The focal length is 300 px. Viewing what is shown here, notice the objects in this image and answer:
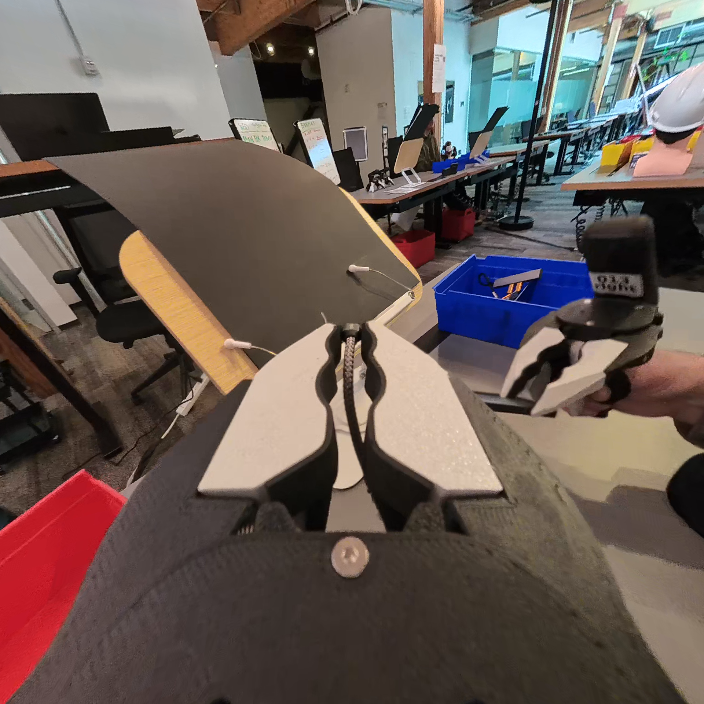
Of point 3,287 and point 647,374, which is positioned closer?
point 647,374

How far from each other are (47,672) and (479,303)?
0.59m

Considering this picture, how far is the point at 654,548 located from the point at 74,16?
5.05 metres

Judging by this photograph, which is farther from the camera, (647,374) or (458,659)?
(647,374)

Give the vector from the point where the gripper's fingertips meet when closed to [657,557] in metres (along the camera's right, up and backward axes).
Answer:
(0.290, -0.206, -0.138)

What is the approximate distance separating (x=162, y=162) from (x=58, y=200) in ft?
3.53

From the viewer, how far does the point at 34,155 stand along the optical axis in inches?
42.65

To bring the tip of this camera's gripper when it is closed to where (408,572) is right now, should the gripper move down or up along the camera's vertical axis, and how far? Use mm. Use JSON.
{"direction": "down", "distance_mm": 46}

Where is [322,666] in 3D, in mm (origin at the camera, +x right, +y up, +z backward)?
(-4, -41, -38)

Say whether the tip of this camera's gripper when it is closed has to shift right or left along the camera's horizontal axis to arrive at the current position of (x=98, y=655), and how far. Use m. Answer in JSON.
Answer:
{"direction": "left", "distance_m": 0.034}

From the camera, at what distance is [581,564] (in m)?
0.05

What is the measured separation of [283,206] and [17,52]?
171.49 inches

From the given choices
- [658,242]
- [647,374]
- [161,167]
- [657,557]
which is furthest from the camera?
[658,242]

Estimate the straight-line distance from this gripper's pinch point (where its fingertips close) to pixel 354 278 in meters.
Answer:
0.27

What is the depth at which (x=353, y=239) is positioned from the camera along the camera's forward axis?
429mm

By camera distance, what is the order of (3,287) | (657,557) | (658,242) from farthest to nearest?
(3,287) → (658,242) → (657,557)

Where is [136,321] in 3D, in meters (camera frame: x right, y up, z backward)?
(-1.073, 0.151, -1.474)

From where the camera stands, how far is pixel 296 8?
171.89 inches

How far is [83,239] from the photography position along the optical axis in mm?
1529

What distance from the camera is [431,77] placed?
3673mm

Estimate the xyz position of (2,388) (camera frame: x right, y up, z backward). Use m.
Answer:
(-1.626, -0.168, -1.373)

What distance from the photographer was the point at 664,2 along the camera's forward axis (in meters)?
4.45

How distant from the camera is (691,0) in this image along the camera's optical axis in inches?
171.45

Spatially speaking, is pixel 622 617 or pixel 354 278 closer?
pixel 622 617

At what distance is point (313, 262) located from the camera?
37.6 centimetres

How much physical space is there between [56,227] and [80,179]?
3.97 meters

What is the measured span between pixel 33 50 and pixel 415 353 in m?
4.71
